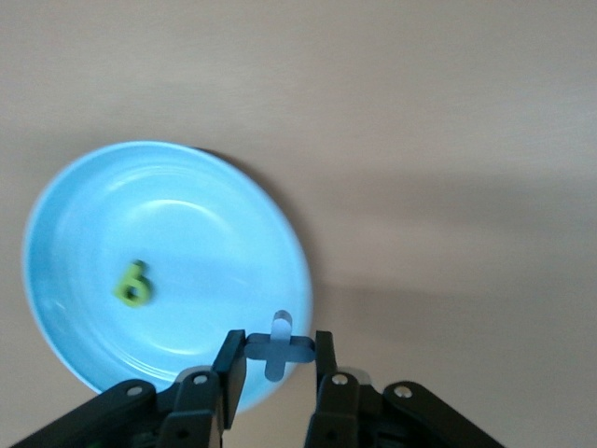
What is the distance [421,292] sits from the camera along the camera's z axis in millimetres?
245

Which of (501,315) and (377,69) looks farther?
(501,315)

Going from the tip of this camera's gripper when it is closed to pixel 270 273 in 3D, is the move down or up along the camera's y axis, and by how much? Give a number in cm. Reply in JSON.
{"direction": "up", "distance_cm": 3.1}

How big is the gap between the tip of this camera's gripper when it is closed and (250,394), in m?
0.105

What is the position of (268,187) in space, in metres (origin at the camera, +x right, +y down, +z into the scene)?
(-0.022, -0.027, 0.242)

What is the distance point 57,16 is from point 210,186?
14.8 centimetres

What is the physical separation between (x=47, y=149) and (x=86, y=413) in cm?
22.6

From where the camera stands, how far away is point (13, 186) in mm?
265

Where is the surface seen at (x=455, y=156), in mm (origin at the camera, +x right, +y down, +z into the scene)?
(96, -44, 224)

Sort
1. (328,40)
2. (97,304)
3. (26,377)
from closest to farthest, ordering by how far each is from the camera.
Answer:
(328,40) < (97,304) < (26,377)

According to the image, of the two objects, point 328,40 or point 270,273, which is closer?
point 328,40

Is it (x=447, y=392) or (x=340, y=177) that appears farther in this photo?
(x=447, y=392)

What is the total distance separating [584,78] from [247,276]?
23.8cm

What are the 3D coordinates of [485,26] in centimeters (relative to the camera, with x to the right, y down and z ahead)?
(10.6, -11.6, 20.6)

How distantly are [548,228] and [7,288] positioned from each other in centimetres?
39.7

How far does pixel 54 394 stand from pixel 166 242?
17.9cm

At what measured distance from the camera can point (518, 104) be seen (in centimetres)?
21.3

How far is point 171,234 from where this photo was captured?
0.831ft

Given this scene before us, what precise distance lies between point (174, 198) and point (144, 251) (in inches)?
1.84

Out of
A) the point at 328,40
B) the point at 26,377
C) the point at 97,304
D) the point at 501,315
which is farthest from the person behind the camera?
the point at 26,377

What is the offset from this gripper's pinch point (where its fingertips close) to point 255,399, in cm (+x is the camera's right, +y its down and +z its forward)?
(-2.2, 5.6, 8.4)

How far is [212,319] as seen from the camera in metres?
0.263

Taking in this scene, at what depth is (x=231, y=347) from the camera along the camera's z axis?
144mm

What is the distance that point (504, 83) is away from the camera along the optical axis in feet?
0.694

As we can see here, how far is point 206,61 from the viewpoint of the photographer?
0.751ft

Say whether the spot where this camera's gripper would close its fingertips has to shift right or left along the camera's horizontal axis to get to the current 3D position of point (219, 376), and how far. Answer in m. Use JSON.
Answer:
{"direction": "left", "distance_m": 0.018}

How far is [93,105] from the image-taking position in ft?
0.800
